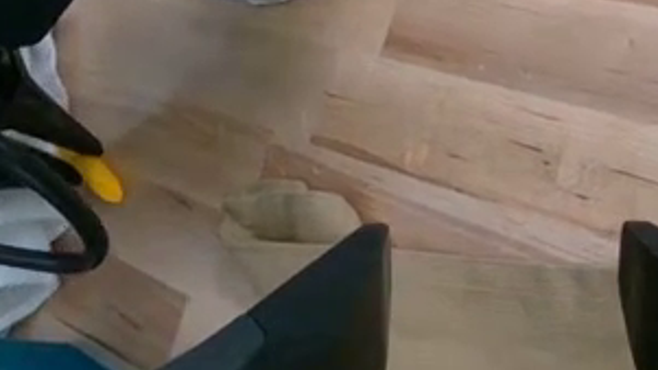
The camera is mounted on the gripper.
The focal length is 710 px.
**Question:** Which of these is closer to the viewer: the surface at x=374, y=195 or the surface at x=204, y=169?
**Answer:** the surface at x=374, y=195

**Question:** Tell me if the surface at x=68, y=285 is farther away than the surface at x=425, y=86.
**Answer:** yep

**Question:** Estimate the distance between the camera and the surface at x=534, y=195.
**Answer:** 26.9 cm

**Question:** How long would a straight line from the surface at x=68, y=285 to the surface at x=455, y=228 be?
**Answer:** 22.7 cm

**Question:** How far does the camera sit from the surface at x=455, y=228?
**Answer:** 28.6 cm

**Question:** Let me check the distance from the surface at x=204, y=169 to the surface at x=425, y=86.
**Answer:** 12.5 cm

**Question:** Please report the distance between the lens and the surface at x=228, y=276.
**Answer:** 34.9 cm

